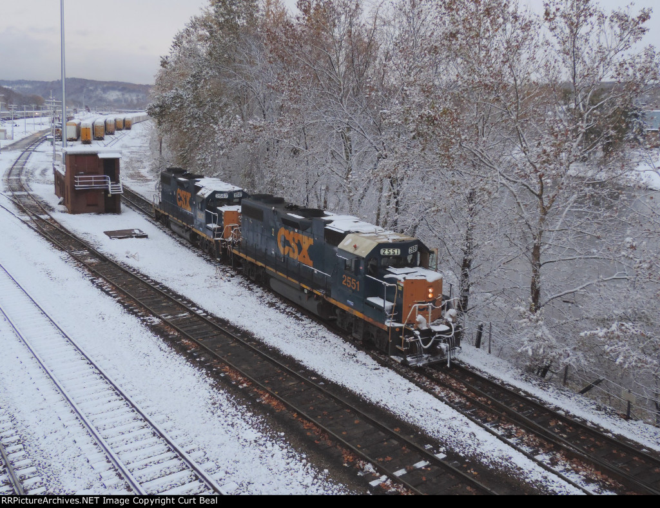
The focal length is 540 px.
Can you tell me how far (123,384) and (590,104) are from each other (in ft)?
52.9

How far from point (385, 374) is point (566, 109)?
893 cm

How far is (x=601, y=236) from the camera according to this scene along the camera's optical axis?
572 inches

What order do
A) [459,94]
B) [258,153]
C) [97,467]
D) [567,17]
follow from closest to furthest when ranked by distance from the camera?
[97,467]
[567,17]
[459,94]
[258,153]

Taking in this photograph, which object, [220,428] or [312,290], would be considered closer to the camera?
[220,428]

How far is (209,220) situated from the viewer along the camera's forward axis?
25.8 meters

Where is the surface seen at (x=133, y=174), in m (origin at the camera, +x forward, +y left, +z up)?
(55.53, 20.31, 8.21)

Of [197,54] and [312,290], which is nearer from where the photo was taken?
[312,290]

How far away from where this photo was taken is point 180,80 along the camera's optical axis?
43344 mm

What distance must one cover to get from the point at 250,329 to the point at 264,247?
452cm

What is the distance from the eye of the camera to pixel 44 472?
33.2ft

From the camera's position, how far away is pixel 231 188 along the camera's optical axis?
26094mm

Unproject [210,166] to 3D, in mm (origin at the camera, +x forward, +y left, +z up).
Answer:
(38344, 8515, 6220)

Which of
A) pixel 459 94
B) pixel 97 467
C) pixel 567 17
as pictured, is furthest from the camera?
pixel 459 94

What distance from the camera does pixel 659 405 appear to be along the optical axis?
14.2m

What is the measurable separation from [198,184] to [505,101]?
54.7 ft

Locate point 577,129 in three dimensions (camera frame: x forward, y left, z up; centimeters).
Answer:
(1472, -678, 339)

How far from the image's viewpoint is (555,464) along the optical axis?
1095cm

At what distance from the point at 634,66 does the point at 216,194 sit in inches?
697

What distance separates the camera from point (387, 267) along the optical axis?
15688 mm

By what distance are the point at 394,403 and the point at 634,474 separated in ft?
17.0

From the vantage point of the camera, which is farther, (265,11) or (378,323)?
(265,11)

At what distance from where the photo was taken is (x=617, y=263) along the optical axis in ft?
54.8
